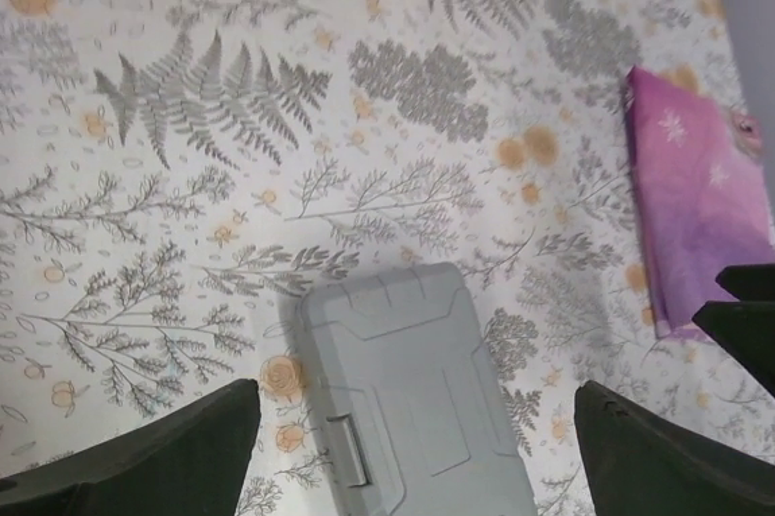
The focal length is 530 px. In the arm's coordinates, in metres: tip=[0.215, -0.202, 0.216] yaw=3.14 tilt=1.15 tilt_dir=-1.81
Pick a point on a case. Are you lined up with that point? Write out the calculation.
Case: at (407, 404)
Spot straight below the gripper: (263, 419)
Gap right in the picture ≈ 0.076 m
Gap up in the picture ≈ 0.009 m
Picture right, in the arm's axes = (cos(yaw), sin(yaw)) = (cos(3.14), sin(3.14)) = (-1.000, 0.002)
Picture up, in the arm's axes = (-sin(yaw), cos(yaw)) = (-0.002, -1.000)
Move = gap right × picture right + gap up × picture up = 0.076 × (-1.000, 0.002) + 0.009 × (-0.002, -1.000) = (-0.076, -0.009) m
Goal = tip + move = (0.215, -0.202) + (-0.076, -0.009) = (0.139, -0.211) m
Distance to move = √((-0.076)² + (-0.009)²) = 0.077 m
Lined up (within 0.02 m)? 0.077 ≥ 0.02, so no
